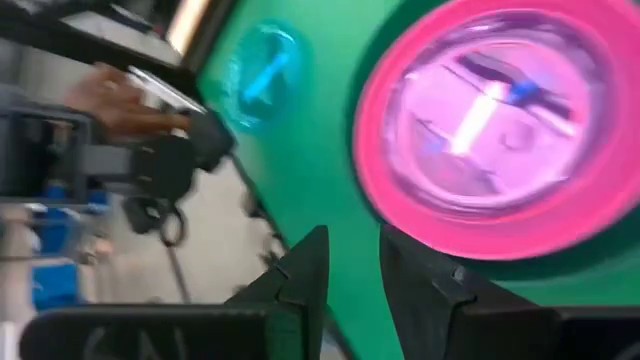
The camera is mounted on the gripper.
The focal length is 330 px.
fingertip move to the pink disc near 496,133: 11.2 centimetres to the right, then 0.8 centimetres up, then 13.0 centimetres forward
